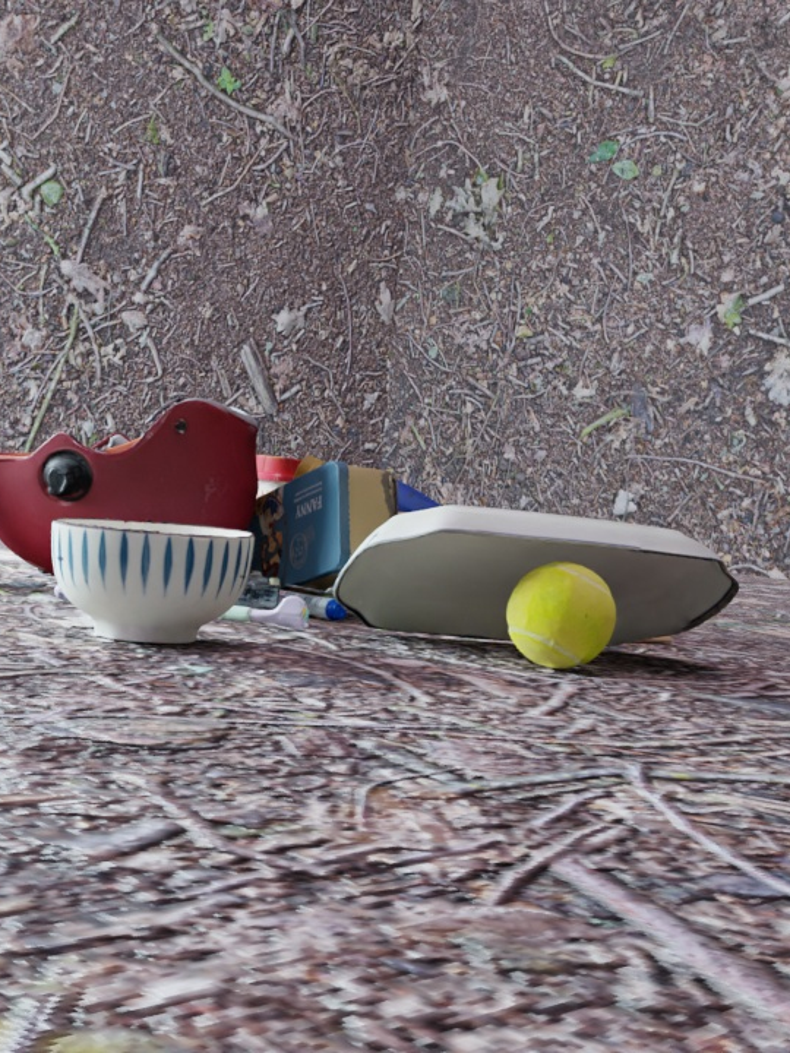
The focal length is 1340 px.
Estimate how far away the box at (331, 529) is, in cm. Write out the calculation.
Endpoints: (256, 509), (397, 509)
Real size ≈ 11.2 cm
Size in the image = 397 − 256 = 141 px
Depth = focal length × real size ÷ size in the image = 1340 × 11.2 ÷ 141 = 106.4 cm
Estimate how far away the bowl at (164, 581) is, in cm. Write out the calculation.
Endpoints: (50, 557), (250, 570)
Real size ≈ 11.6 cm
Size in the image = √((250 − 50)² + (570 − 557)²) = 200 px
Depth = focal length × real size ÷ size in the image = 1340 × 11.6 ÷ 200 = 77.7 cm
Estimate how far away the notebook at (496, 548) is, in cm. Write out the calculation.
Endpoints: (363, 564), (705, 591)
Real size ≈ 27.1 cm
Size in the image = √((705 − 363)² + (591 − 564)²) = 343 px
Depth = focal length × real size ÷ size in the image = 1340 × 27.1 ÷ 343 = 105.9 cm
